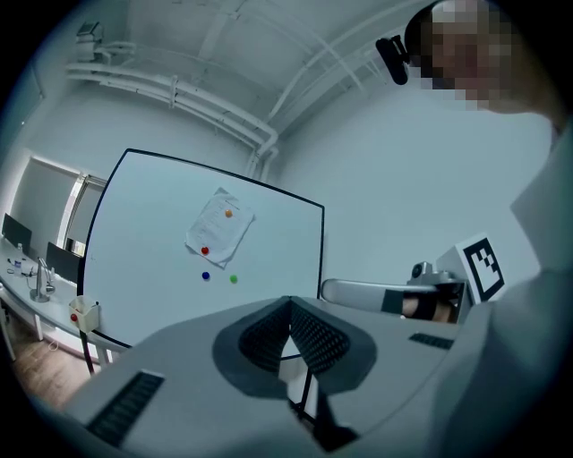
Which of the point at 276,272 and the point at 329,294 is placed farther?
the point at 276,272

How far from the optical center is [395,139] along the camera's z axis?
757 millimetres

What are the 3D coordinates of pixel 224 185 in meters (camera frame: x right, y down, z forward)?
(-0.295, -0.206, 0.586)

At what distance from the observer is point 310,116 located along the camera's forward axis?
171.8 centimetres

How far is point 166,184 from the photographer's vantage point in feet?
1.511

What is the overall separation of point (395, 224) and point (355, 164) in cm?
61.2

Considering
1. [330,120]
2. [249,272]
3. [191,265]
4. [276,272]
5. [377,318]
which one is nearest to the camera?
[377,318]

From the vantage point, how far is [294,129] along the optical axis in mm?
1961

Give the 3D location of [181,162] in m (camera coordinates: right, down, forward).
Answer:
(-0.503, -0.319, 0.507)

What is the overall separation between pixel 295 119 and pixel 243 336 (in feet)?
7.687

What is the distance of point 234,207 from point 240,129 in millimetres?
1424

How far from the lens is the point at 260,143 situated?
5.137ft

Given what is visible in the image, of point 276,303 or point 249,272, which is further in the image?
point 249,272

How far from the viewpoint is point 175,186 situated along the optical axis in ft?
1.578

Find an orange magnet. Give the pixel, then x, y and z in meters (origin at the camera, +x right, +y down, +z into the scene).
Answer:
(227, 212), at (-0.263, -0.075, 0.568)

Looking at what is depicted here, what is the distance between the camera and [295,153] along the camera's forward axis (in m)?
1.745

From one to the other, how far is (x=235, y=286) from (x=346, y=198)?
38.50 inches

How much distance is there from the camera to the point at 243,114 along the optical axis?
3.996 ft
